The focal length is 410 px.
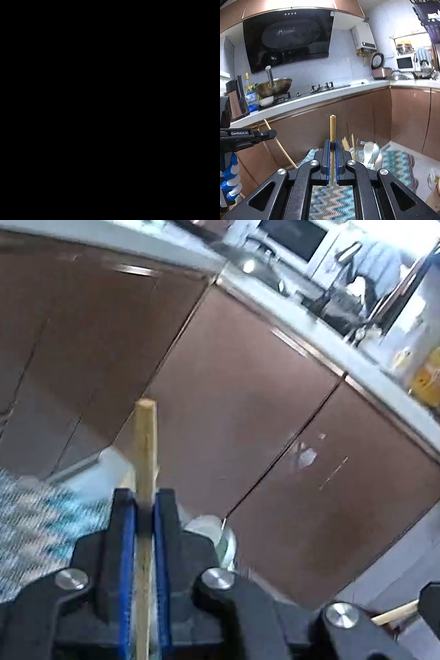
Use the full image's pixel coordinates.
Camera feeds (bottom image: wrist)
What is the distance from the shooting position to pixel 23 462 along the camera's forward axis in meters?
0.855

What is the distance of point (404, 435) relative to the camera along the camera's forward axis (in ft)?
3.391

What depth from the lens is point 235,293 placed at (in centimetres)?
105.9

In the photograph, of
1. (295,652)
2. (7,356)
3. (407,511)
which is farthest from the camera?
(407,511)

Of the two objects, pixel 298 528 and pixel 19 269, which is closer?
pixel 19 269

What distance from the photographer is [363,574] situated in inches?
46.63

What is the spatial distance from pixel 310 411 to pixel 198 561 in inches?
40.94

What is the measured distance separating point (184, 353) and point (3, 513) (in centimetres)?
80.9

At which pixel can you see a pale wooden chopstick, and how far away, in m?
[146, 451], 0.122 m

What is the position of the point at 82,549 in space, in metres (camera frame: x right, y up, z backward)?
(-0.033, -0.028, -0.095)

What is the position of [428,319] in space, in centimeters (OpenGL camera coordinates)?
(83.0, 43.0, -137.7)

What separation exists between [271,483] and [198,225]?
92.2 centimetres

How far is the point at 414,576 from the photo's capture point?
0.921 metres

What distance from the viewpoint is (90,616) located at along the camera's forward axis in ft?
0.244

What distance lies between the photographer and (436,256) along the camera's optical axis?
1197mm

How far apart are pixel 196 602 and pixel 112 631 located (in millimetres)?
19

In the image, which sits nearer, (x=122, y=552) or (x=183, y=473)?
(x=122, y=552)

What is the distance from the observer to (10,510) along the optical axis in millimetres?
457
